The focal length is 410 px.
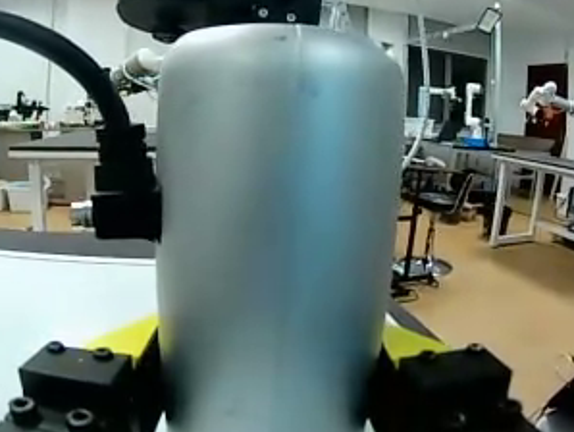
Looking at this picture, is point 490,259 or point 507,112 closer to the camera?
point 490,259

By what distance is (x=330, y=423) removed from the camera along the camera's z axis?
0.276ft

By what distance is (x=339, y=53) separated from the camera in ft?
0.231

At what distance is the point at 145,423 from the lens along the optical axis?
83mm

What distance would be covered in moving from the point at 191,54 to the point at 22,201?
382.2 cm

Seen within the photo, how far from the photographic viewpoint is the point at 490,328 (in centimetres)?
179.0

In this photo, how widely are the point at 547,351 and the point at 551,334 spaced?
0.639 ft

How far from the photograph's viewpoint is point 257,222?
0.237ft

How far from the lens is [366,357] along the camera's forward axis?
8.7 centimetres

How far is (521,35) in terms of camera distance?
4832 millimetres

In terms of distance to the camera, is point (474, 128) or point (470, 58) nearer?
point (474, 128)

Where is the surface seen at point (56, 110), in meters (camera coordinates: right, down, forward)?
(-2.798, -1.228, 4.257)

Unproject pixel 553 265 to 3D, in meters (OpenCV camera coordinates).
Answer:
(2.025, 0.420, 2.603)

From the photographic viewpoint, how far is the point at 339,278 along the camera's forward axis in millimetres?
78

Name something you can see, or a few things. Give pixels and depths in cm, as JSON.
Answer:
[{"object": "probe", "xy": [278, 305], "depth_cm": 7.5}]

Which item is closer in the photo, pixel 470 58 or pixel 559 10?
pixel 559 10

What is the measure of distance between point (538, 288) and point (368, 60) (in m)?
2.735

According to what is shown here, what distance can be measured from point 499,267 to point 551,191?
10.888 ft
